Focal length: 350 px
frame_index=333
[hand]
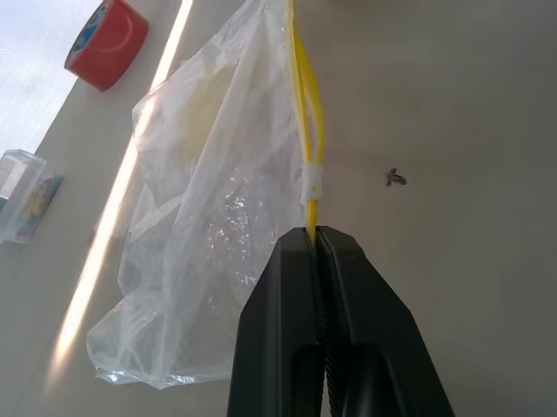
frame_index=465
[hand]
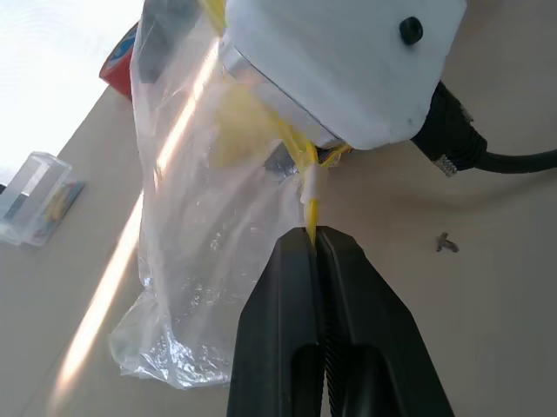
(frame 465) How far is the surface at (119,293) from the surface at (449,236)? 20.3 centimetres.
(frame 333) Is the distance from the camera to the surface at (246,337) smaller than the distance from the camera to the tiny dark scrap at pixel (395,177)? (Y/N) Y.
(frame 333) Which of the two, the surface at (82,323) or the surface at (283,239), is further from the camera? The surface at (82,323).
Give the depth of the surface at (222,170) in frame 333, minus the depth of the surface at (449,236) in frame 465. 4.5 centimetres.
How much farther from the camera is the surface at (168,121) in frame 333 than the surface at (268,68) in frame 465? 15.7 centimetres.
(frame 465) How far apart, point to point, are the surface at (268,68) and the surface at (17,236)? 38.4 centimetres.
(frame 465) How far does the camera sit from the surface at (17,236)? 34.5 centimetres.
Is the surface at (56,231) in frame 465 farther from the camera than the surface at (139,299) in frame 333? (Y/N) Y.
